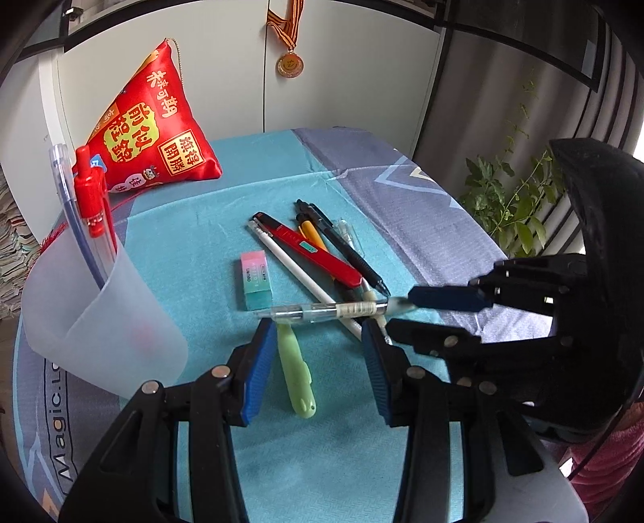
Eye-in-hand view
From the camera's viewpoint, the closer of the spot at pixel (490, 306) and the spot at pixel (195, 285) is the spot at pixel (490, 306).
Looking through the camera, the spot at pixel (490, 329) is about 17 cm away.
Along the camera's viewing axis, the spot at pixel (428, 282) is 20 cm out.
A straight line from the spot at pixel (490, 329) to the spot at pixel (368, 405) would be 13 cm long.
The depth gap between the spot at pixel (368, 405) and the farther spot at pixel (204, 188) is 12 cm.
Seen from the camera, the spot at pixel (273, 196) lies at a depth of 25 cm.
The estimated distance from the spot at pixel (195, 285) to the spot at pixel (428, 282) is 19 cm.
